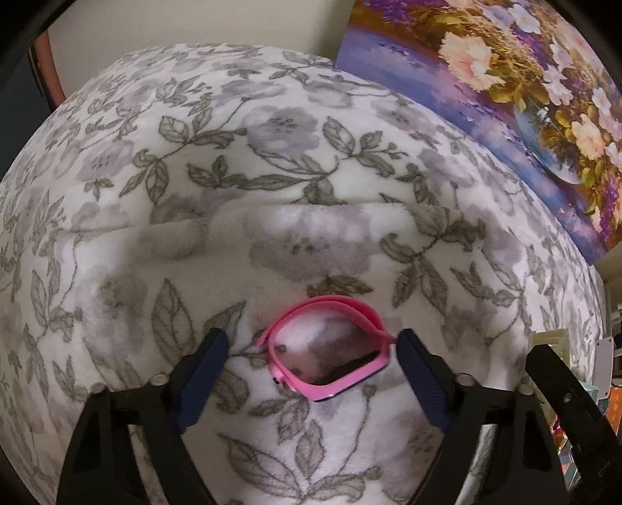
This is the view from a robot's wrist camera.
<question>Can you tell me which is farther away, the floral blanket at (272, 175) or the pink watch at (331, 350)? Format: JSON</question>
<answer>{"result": "floral blanket"}</answer>
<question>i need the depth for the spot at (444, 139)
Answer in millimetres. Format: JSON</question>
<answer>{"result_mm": 206}</answer>
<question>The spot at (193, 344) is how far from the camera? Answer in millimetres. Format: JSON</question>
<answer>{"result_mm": 112}</answer>
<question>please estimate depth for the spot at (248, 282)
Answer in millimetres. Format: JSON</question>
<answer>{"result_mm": 128}</answer>
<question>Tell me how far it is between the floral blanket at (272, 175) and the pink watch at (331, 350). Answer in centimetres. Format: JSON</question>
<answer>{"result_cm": 11.8}</answer>
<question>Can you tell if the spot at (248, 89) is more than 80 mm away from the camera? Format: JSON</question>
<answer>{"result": true}</answer>
